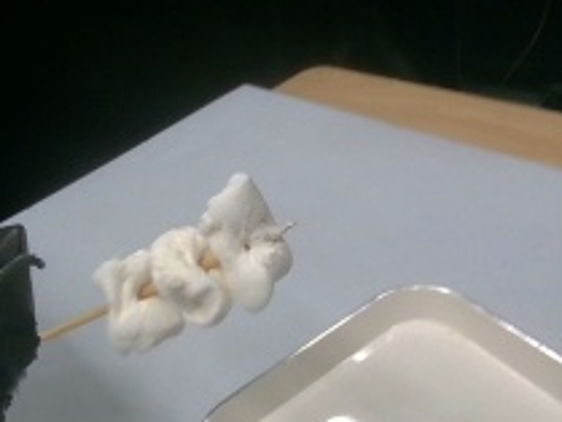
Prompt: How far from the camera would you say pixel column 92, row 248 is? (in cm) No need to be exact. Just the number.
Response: 42

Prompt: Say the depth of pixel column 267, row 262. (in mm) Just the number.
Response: 143

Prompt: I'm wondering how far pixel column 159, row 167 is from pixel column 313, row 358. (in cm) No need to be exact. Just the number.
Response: 27

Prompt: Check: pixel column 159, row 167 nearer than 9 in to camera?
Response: No.

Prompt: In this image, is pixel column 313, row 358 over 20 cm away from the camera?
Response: Yes.

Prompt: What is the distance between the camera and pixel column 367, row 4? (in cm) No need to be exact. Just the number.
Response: 147

